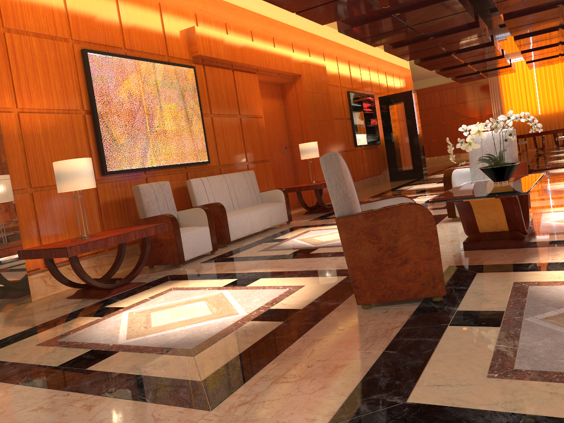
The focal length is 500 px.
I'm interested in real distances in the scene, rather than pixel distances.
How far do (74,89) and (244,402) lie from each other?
4598mm

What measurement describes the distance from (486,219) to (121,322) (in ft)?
9.74

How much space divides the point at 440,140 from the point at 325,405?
24.7 m

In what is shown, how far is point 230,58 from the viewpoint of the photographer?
26.2 ft

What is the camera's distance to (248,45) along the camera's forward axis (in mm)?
8521

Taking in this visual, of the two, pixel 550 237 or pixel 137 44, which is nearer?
pixel 550 237

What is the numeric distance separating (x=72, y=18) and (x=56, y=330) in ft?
12.0

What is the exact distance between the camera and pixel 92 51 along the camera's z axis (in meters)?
5.69

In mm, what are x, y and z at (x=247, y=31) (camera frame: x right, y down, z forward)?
(-610, -3205, 8806)

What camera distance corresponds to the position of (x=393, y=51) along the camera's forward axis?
39.3 feet

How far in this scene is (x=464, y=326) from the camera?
253 cm

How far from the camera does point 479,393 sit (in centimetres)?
185

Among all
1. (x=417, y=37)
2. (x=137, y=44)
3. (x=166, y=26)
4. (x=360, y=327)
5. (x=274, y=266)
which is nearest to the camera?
(x=360, y=327)

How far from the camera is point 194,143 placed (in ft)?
23.5

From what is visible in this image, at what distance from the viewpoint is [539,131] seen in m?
4.26

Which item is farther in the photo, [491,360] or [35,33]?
[35,33]

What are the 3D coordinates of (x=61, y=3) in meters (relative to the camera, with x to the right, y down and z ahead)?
(-2.44, -2.31, 5.45)

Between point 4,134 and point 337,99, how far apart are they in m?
8.66

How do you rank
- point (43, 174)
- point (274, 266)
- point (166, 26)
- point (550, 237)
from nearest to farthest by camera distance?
point (550, 237), point (274, 266), point (43, 174), point (166, 26)

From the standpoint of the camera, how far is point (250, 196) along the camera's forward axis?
25.4 feet

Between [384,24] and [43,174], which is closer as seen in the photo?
[43,174]

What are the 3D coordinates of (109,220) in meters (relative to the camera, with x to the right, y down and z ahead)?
(-2.00, 0.10, 5.80)

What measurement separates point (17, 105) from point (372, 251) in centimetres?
394
